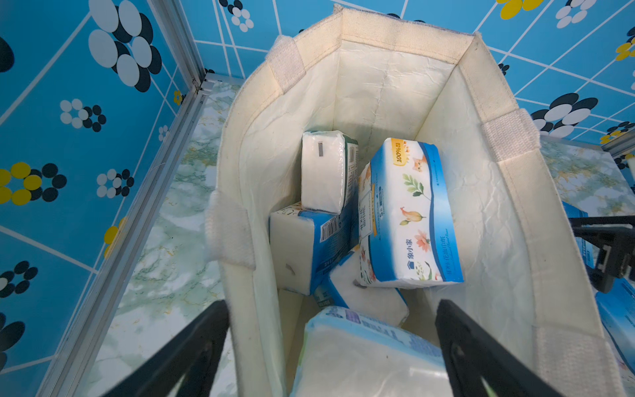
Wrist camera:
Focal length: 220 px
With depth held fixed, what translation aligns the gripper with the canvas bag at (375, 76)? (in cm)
Right: 5.8 cm; up: 7.8 cm.
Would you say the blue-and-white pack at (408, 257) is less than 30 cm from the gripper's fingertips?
Yes.
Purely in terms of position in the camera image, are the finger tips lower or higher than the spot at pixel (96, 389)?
Higher.
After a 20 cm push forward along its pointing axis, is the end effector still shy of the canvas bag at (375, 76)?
Yes.
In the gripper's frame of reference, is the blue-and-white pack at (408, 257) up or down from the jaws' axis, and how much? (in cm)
Down: 4.6 cm.
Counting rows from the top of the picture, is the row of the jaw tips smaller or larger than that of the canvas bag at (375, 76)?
Larger.
